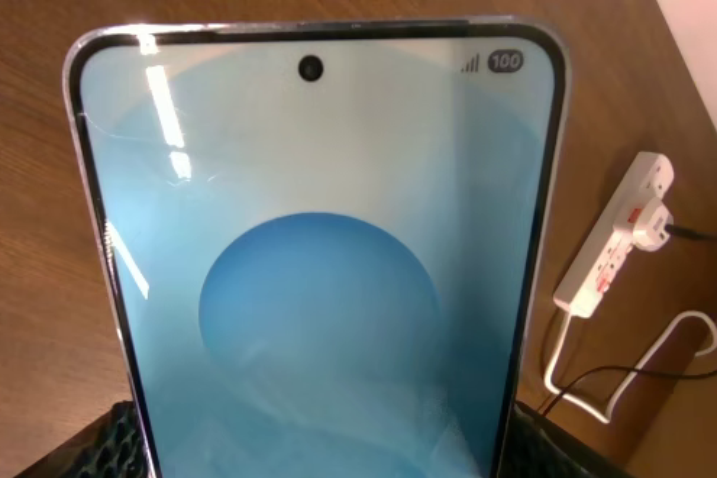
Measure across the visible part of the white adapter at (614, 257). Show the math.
Real size: about 20.4 cm
Edge pixels: (579, 316), (671, 165)
Size in pixels = sqrt((671 - 579)^2 + (316 - 165)^2) = 177 px
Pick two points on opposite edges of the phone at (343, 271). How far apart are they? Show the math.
Real size: about 7.2 cm
Edge pixels: (106, 277), (534, 268)
Size in pixels = sqrt((534 - 106)^2 + (277 - 268)^2) = 428 px
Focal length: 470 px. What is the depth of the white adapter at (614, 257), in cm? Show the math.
Depth = focal length * real size / size in pixels = 470 * 20.4 / 177 = 54.2 cm
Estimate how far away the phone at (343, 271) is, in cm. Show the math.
Depth = focal length * real size / size in pixels = 470 * 7.2 / 428 = 7.9 cm
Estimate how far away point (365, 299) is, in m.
0.083
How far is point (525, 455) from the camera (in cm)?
8.3
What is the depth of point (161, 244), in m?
0.077
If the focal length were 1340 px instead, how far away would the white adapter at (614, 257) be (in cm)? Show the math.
Depth = focal length * real size / size in pixels = 1340 * 20.4 / 177 = 154.4 cm
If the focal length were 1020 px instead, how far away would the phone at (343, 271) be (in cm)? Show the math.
Depth = focal length * real size / size in pixels = 1020 * 7.2 / 428 = 17.2 cm
